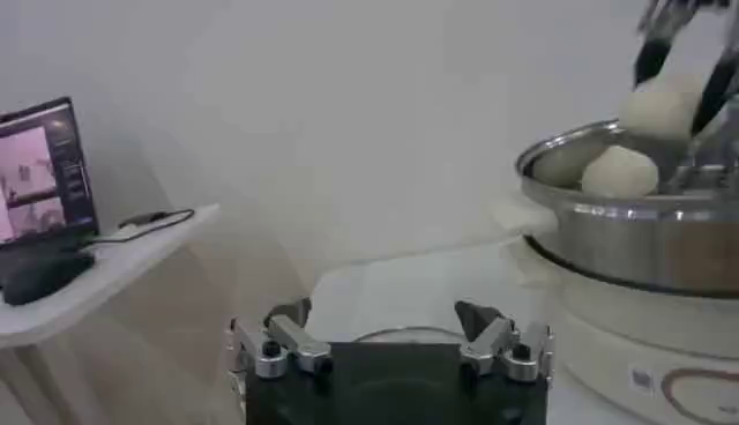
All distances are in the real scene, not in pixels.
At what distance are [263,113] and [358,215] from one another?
27.7 cm

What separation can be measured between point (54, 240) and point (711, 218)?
3.144 ft

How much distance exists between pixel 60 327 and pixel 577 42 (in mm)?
787

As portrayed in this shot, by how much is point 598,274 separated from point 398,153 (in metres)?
0.47

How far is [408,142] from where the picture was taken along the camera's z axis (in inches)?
28.11

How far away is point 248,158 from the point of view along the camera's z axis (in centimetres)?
79.4

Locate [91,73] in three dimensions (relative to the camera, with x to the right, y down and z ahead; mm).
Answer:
(-584, -297, 802)

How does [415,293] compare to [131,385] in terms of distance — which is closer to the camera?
[415,293]

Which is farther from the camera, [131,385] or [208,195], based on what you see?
[131,385]

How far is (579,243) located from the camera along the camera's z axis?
308 millimetres

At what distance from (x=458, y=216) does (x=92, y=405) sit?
129.0 cm

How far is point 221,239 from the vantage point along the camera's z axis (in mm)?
877

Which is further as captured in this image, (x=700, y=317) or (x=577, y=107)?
(x=577, y=107)

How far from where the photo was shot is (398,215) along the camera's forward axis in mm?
767

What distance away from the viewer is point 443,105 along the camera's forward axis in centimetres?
67.8

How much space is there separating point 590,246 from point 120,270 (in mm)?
536

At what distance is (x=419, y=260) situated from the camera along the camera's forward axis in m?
0.74

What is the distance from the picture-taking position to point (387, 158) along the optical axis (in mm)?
733

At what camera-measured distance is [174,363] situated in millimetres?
1052

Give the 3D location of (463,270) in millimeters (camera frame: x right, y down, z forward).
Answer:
(168, 100, 664)

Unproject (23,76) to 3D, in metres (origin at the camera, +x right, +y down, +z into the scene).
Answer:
(-0.758, -0.301, 0.838)

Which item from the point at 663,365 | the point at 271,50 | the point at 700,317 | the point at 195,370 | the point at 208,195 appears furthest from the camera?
the point at 195,370

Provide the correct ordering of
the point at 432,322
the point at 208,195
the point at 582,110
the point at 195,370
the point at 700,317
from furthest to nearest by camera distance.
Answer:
the point at 195,370 → the point at 208,195 → the point at 582,110 → the point at 432,322 → the point at 700,317
